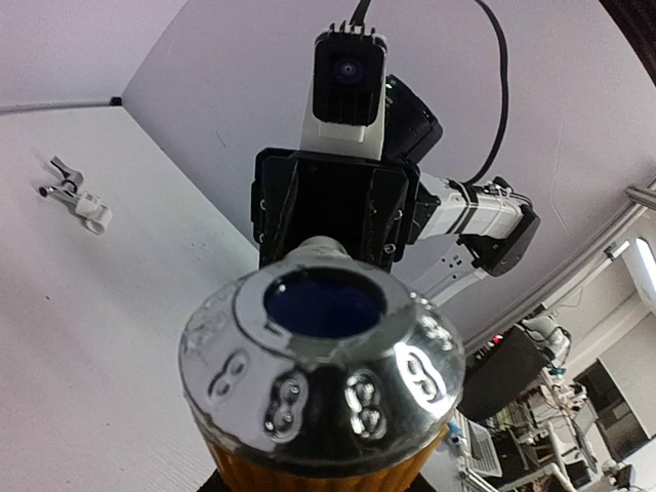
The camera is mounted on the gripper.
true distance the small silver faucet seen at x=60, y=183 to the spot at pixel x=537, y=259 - 92.7 cm
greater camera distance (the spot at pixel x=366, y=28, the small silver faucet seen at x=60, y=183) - the small silver faucet seen at x=60, y=183
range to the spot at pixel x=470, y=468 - 70.5 cm
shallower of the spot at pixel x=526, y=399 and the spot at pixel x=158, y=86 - the spot at pixel x=158, y=86
